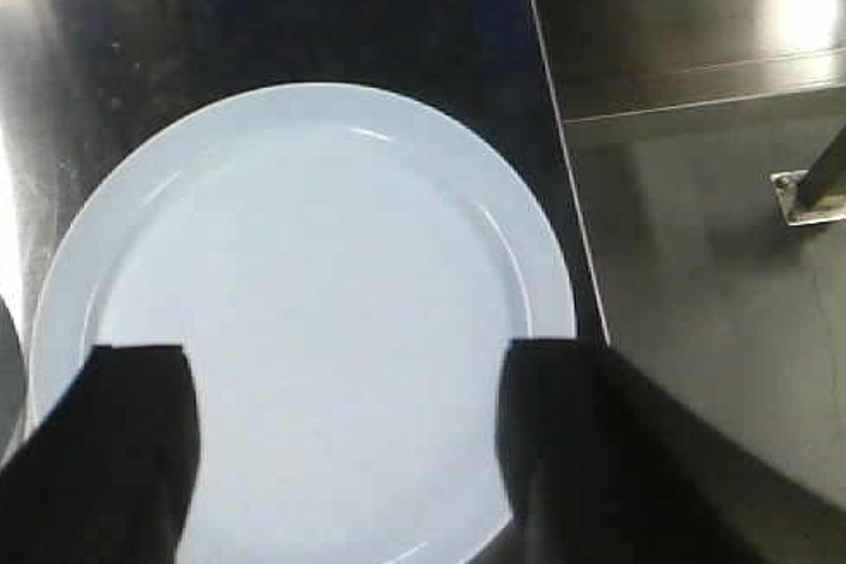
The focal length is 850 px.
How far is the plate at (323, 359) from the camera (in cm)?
29.8
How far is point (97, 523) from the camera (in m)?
0.078
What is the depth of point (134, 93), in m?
0.369
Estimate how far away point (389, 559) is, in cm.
26.1
